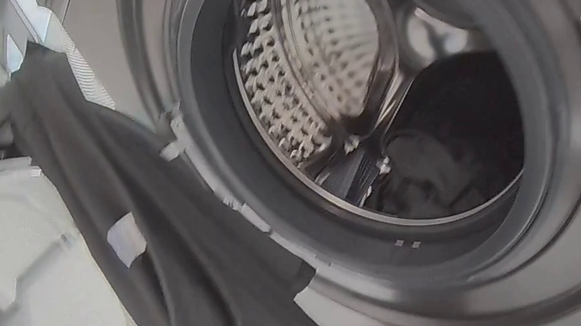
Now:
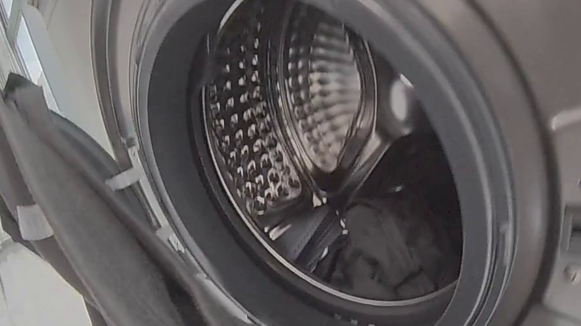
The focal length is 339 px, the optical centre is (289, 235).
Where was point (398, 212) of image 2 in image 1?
[438, 137]
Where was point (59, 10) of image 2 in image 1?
[76, 1]
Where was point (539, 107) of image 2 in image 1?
[568, 4]
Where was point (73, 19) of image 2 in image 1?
[96, 5]
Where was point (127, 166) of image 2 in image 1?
[172, 137]
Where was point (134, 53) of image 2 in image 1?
[170, 23]
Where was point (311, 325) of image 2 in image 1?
[378, 254]
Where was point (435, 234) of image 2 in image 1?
[477, 150]
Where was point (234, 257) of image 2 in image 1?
[291, 206]
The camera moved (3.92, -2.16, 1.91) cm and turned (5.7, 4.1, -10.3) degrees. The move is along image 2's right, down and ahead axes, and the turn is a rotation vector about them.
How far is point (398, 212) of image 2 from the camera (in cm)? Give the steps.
Same point in image 1: (438, 137)
Lens distortion: too large to triangulate
Depth ~ 35.6 cm
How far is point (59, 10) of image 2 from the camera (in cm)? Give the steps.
Same point in image 1: (76, 1)
Lens distortion: too large to triangulate
Depth ~ 27.9 cm
